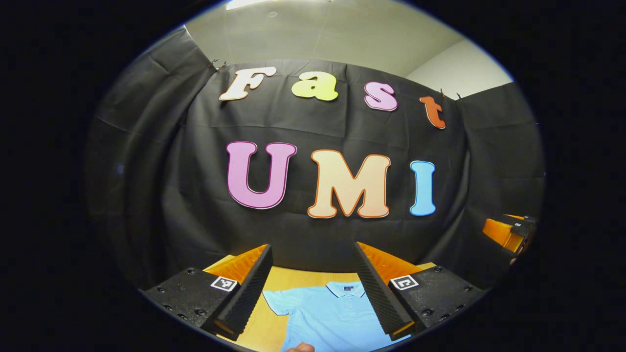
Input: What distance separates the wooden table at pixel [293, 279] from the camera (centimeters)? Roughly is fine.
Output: Roughly 49 cm.
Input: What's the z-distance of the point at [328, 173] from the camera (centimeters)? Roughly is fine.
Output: 60 cm.
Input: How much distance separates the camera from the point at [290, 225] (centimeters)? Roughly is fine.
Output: Maybe 59 cm.
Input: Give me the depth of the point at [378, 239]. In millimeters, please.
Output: About 573 mm.
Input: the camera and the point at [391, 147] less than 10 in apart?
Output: no
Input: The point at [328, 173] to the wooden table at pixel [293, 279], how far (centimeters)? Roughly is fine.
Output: 51 cm or so.
